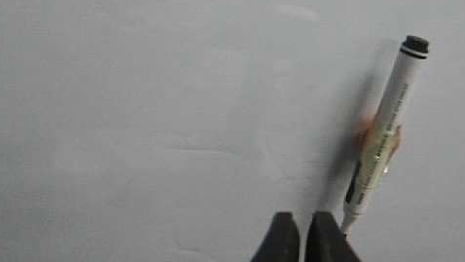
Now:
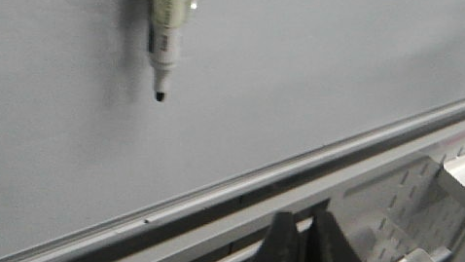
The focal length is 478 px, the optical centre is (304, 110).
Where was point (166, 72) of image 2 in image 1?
[354, 219]
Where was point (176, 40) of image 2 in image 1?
[368, 197]
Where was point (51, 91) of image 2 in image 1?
[270, 215]
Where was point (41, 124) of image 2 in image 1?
[255, 238]
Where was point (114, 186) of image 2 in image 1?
out of view
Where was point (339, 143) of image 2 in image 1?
out of view
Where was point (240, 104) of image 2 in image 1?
[390, 255]
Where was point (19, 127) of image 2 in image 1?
[242, 237]
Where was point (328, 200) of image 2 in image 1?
out of view
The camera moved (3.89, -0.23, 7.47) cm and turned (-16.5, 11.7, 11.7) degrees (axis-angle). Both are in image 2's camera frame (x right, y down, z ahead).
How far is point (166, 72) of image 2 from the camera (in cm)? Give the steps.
Same point in image 1: (354, 219)
Lens distortion: small
Without the rotation = (354, 219) rotated by (16.5, -11.7, -11.7) degrees = (263, 78)
Shift in x = 263 - 166 = 97 px
Pixels from centre = 263 - 304 = -41 px
Depth = (focal length * move right - pixels from centre * move ahead) / shift = (478 * 3.89 - (-41) * 7.47) / 97 = (1859.42 - (-306.27)) / 97 = 2165.69 / 97 = 22.3 cm
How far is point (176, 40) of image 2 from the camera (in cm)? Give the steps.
Same point in image 1: (368, 197)
Lens distortion: small
Without the rotation = (368, 197) rotated by (16.5, -11.7, -11.7) degrees = (272, 54)
Shift in x = 272 - 176 = 96 px
Pixels from centre = 272 - 304 = -32 px
Depth = (focal length * move right - pixels from centre * move ahead) / shift = (478 * 3.89 - (-32) * 7.47) / 96 = (1859.42 - (-239.04)) / 96 = 2098.46 / 96 = 21.9 cm
